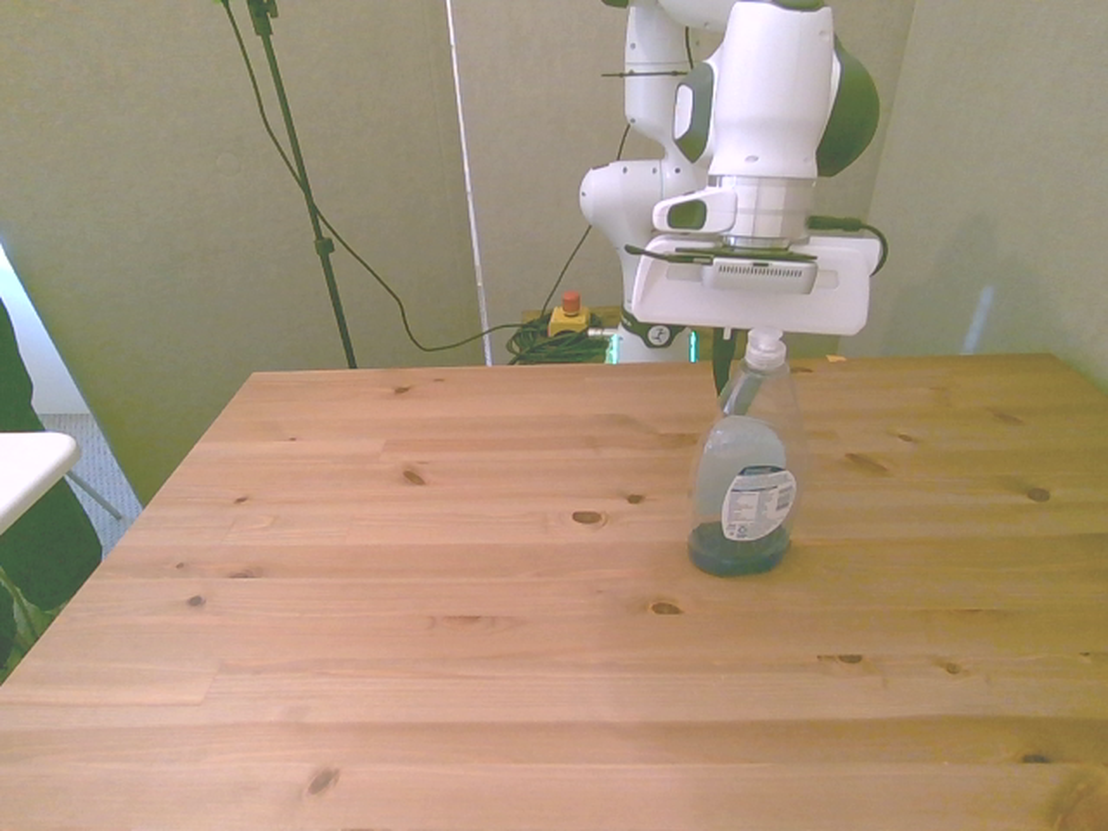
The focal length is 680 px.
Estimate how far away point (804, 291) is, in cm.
56.8
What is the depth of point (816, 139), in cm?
52.5
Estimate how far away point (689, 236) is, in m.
0.553
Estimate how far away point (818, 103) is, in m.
0.506
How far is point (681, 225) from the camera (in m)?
0.552
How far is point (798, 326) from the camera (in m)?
0.579
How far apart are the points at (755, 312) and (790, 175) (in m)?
0.114
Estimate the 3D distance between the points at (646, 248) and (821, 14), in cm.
20.5
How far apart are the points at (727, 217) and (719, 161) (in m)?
0.046
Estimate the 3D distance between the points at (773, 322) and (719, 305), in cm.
4.8
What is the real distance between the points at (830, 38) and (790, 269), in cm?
16.9
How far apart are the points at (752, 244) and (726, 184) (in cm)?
5.3
